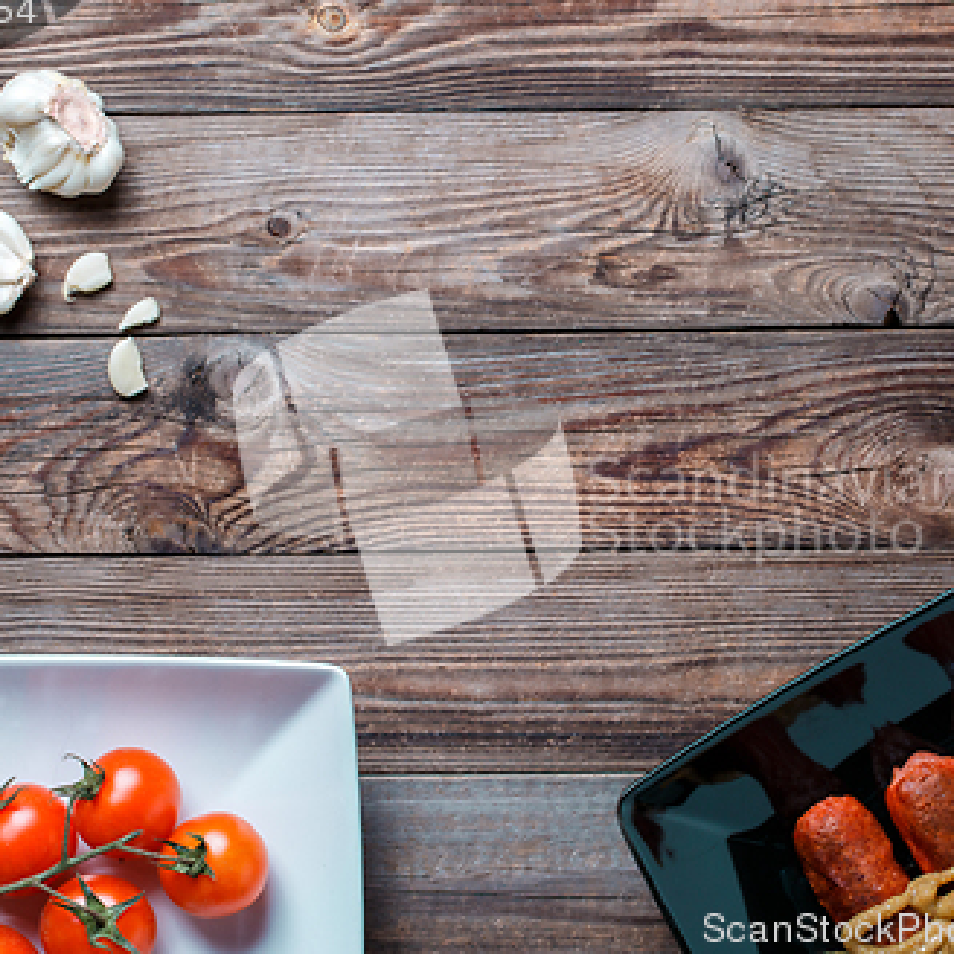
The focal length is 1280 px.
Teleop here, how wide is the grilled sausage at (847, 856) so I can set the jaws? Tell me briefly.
My estimate is 2.4 centimeters.
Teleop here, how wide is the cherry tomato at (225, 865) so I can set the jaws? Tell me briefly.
My estimate is 3.1 centimeters.
